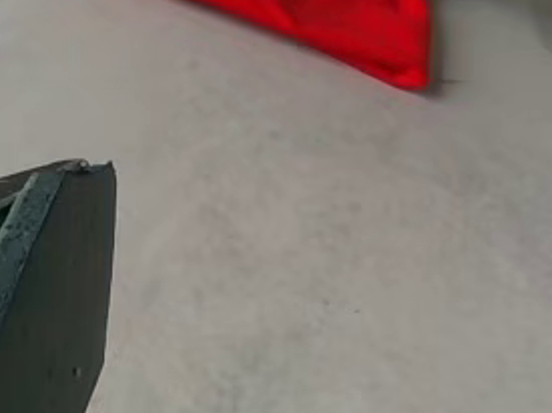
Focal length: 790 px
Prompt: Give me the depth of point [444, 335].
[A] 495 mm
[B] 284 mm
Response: [B]

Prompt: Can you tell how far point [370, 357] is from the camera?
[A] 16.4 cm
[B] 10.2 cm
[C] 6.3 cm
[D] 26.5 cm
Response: [D]

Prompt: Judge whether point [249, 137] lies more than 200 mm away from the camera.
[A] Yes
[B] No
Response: [A]

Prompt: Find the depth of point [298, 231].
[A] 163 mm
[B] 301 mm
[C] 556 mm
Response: [B]

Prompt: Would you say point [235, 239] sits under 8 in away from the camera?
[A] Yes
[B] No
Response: [B]

